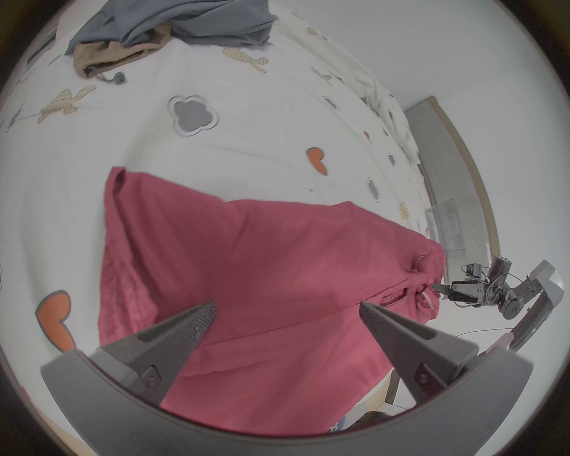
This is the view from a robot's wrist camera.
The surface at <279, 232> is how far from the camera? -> It's 4 inches away.
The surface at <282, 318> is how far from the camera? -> It's 4 inches away.
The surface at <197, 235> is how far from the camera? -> It's 3 inches away.
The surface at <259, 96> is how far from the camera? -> It's 6 inches away.
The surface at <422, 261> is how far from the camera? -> It's 10 inches away.
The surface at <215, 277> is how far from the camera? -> It's 3 inches away.
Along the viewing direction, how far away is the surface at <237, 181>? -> Around 5 inches.
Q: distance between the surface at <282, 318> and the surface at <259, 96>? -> My estimate is 9 inches.
